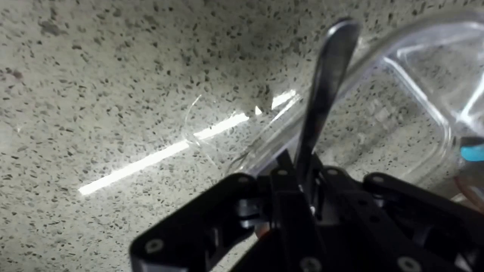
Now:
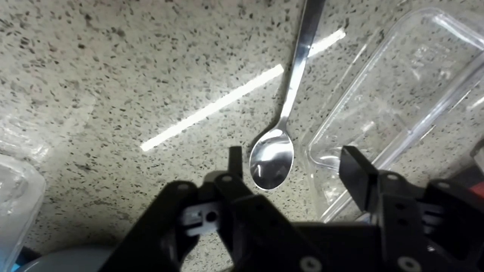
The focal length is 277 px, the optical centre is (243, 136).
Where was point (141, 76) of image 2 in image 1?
[40, 122]
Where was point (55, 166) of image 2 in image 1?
out of view
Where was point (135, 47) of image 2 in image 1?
[34, 91]
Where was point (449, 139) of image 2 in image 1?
hidden
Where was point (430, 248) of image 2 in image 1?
on the gripper
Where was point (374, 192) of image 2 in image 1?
on the gripper
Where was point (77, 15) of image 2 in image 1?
out of view
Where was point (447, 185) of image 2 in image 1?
on the gripper
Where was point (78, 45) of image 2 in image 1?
out of view
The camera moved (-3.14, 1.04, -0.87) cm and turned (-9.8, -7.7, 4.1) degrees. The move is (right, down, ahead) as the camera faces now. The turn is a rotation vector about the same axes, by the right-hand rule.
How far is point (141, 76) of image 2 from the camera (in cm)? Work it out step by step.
Match in image 1: (40, 122)
Lens distortion: small
Without the rotation = (40, 122) rotated by (9.8, 7.7, -4.1) degrees = (87, 89)
Shift in x = 87 - 141 = -54 px
Pixels from centre = 87 - 243 = -156 px
Depth = (focal length · move right - pixels from centre · move ahead) / shift = (277 · (-3.14) - (-156) · (-0.87)) / (-54) = (-869.78 - 135.72) / (-54) = -1005.5 / (-54) = 18.6 cm
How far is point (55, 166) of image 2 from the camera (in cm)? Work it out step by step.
Match in image 1: out of view, so can't triangulate
Estimated depth ≈ 22.9 cm
